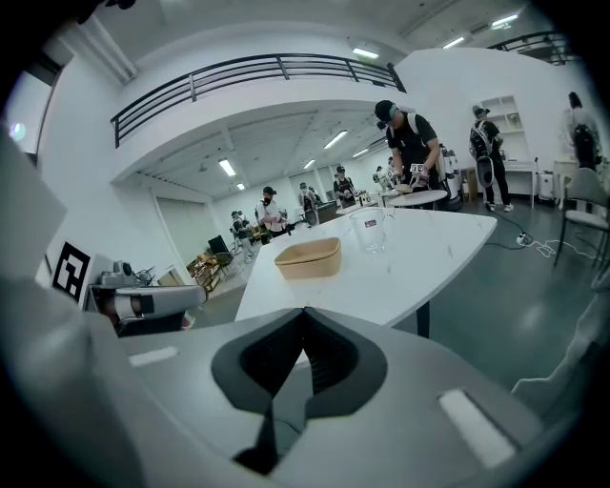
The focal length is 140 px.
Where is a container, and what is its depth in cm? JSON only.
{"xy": [301, 263], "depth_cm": 32.4}
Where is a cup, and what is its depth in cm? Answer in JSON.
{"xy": [369, 224], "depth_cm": 30.5}
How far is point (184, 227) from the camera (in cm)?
347.9
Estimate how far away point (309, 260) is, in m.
0.316
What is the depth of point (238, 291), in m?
2.579
